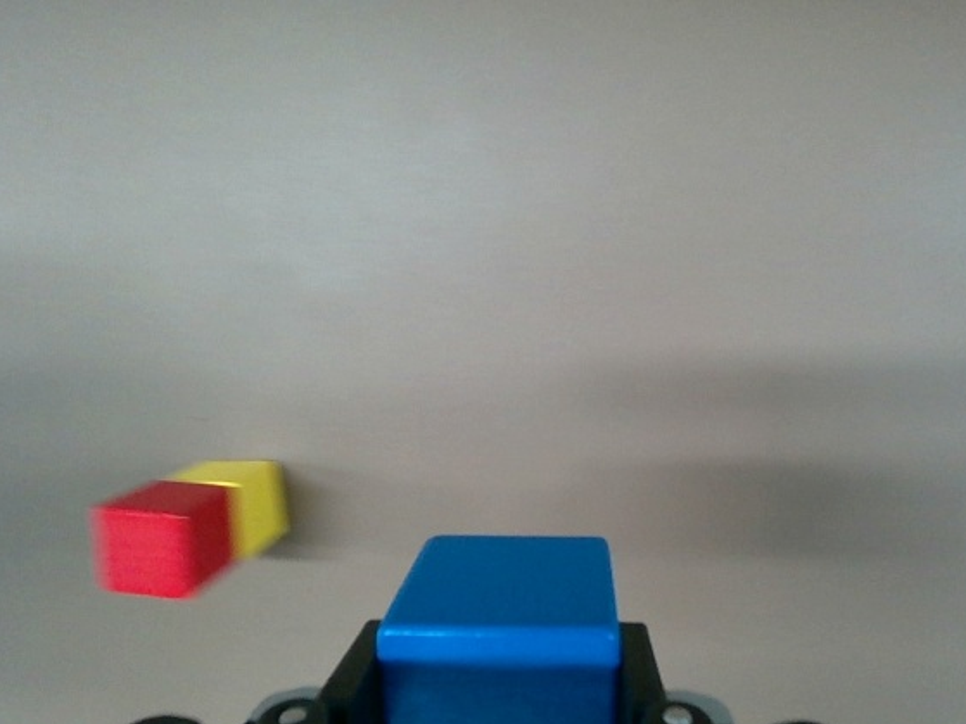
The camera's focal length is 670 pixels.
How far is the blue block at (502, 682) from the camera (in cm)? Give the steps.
Real span ~ 4.9 cm
Edges: (382, 682), (619, 682)
Apparent span = 619 - 382 = 237 px
Depth = focal length * real span / apparent span = 670 * 4.9 / 237 = 13.9 cm
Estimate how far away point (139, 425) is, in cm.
43.5
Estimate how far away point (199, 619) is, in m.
0.462
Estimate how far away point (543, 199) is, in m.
0.383
